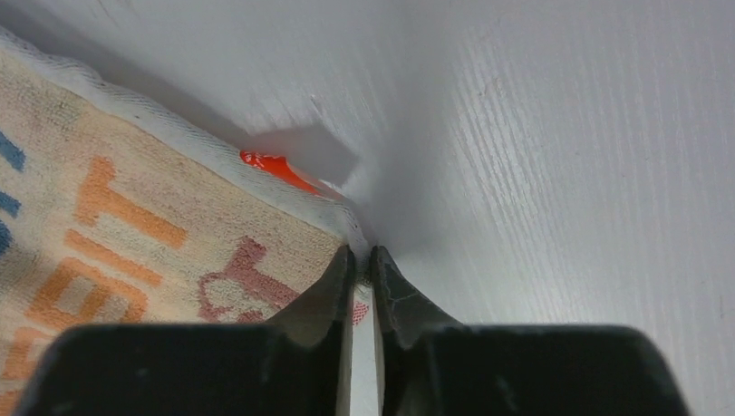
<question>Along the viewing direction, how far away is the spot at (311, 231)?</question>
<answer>The spot at (311, 231) sits about 150 mm away.</answer>
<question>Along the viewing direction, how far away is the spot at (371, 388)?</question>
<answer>The spot at (371, 388) sits about 190 mm away.</answer>
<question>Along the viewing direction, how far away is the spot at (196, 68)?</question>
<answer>The spot at (196, 68) sits about 124 mm away.</answer>
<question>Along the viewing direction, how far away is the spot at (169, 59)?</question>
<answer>The spot at (169, 59) sits about 123 mm away.</answer>
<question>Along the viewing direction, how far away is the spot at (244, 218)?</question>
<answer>The spot at (244, 218) sits about 150 mm away.</answer>
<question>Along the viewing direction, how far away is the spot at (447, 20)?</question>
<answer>The spot at (447, 20) sits about 111 mm away.</answer>
